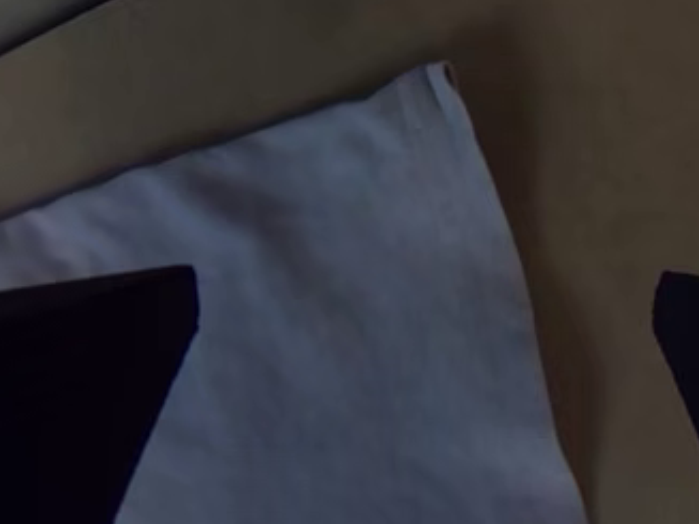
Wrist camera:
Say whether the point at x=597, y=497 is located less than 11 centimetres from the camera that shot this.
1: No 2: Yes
1

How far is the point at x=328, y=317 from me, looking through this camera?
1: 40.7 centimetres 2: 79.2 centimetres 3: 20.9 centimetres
3

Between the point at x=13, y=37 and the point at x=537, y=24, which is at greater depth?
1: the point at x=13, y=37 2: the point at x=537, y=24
1

